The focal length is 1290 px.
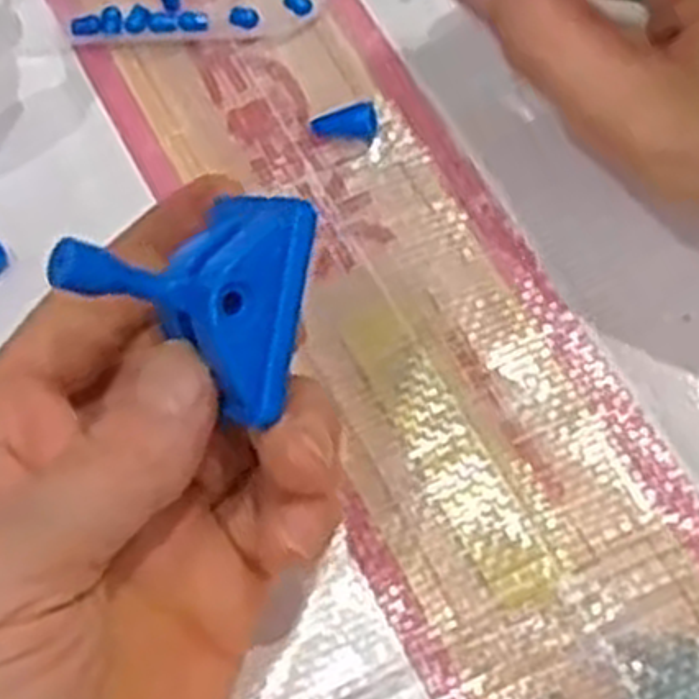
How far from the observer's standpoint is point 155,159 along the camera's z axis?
321mm

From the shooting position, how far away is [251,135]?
32.1 cm

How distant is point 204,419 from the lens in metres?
0.245

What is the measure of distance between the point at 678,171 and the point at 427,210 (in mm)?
75

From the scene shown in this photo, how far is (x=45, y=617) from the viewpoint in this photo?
21.9 centimetres

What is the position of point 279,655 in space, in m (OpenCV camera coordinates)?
(-0.015, 0.064, 0.281)

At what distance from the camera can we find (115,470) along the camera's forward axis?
232 millimetres

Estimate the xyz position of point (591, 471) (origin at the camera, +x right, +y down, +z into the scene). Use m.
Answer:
(0.053, 0.026, 0.297)

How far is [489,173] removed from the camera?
1.054 feet

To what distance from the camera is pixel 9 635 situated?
21.5 centimetres

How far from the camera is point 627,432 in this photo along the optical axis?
30.0cm

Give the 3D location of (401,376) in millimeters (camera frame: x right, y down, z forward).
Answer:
(12, 6, 303)

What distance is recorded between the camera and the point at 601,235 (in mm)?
319
